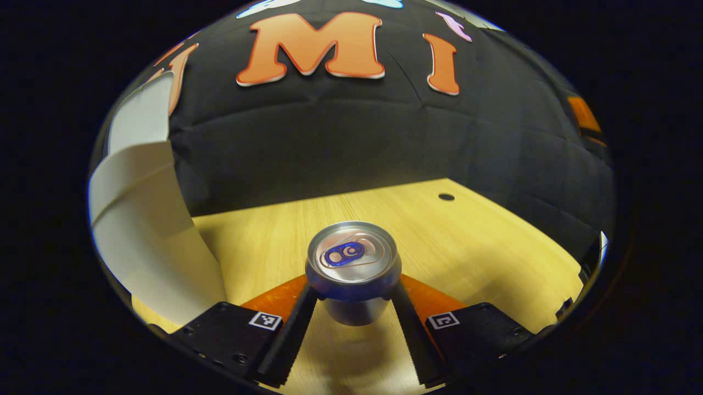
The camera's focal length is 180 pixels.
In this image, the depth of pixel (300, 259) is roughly 300 mm.
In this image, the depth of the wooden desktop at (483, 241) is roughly 294 mm.
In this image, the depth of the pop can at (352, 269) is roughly 97 mm.
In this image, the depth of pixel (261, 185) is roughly 443 mm.
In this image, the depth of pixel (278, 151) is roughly 408 mm.
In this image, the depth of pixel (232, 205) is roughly 443 mm.
